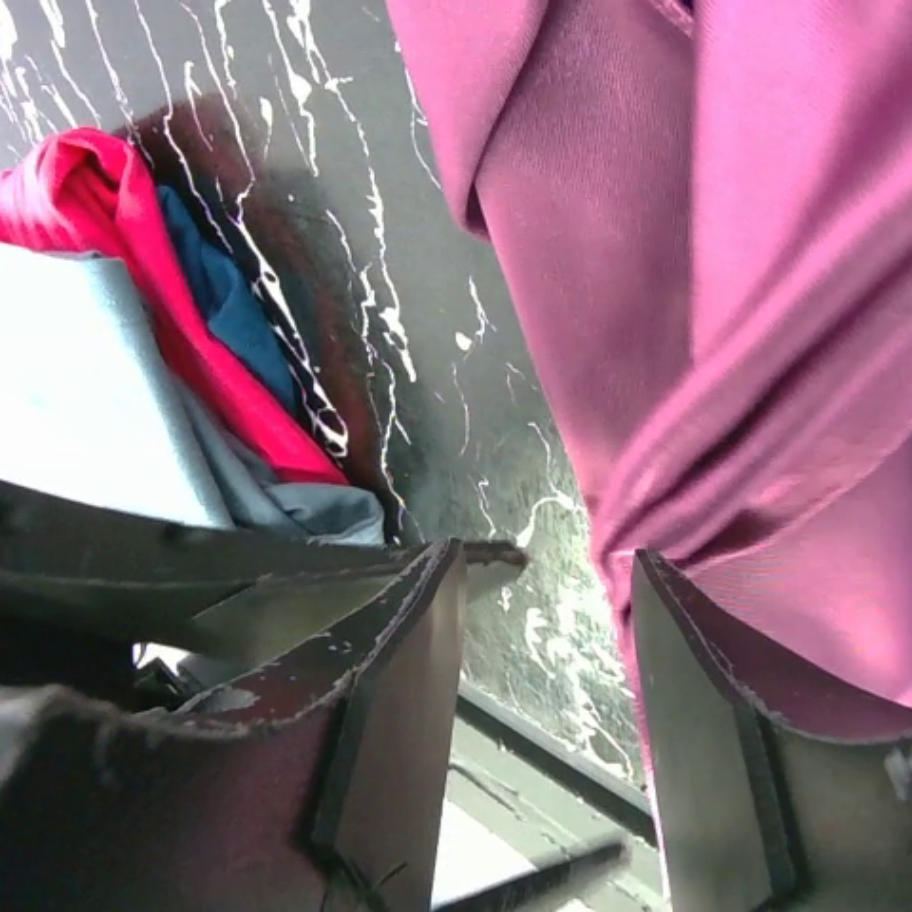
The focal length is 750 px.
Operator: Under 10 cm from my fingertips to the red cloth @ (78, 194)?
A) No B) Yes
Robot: A) No
